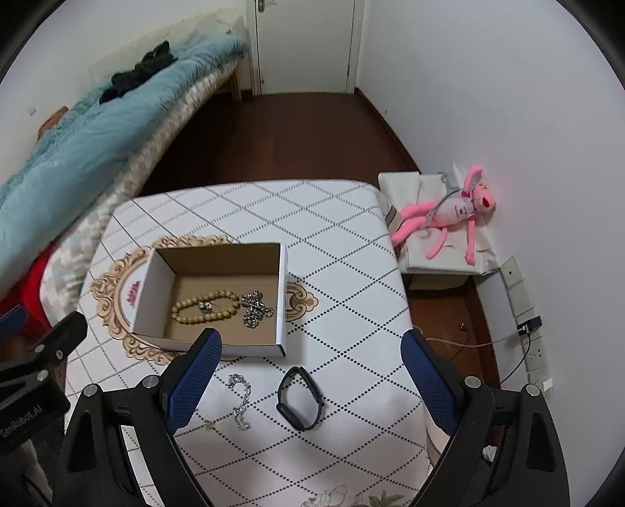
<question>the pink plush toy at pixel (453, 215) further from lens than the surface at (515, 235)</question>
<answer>Yep</answer>
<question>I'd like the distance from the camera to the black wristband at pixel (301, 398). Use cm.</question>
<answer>25.3 centimetres</answer>
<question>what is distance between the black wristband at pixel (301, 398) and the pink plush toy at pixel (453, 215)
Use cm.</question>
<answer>70.9 centimetres</answer>
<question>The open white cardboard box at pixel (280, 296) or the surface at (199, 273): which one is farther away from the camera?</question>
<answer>The surface at (199, 273)</answer>
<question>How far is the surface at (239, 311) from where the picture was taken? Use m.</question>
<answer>0.306 metres</answer>
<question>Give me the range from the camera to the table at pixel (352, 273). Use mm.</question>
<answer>342 millimetres</answer>
